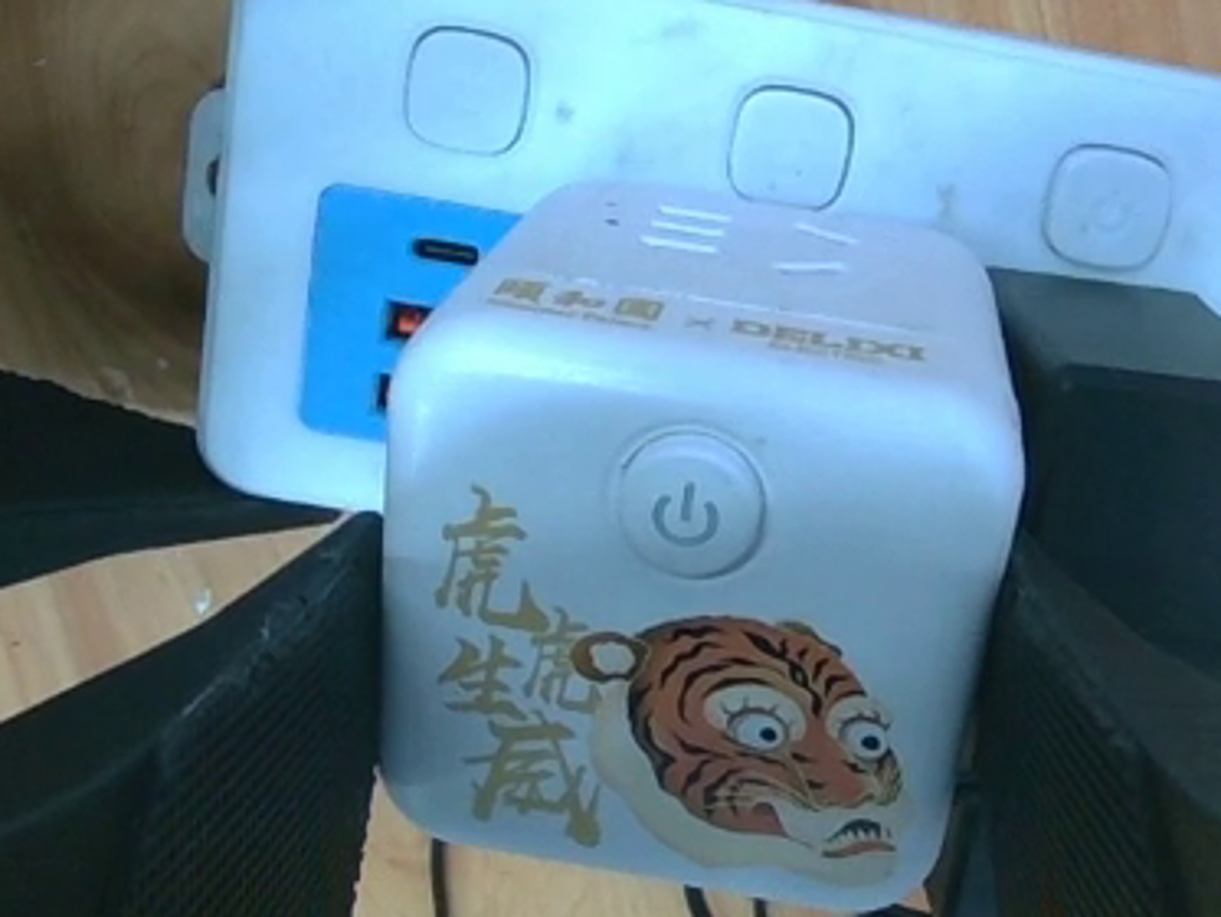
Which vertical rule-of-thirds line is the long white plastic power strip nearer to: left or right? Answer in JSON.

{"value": "right"}

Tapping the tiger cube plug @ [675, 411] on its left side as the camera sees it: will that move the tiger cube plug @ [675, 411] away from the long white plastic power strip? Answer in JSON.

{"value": "no"}

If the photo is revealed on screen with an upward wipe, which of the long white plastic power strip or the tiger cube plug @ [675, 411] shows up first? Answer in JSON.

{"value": "the tiger cube plug"}

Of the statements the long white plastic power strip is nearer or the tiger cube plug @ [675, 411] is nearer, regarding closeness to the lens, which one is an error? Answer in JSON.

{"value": "the long white plastic power strip is nearer"}

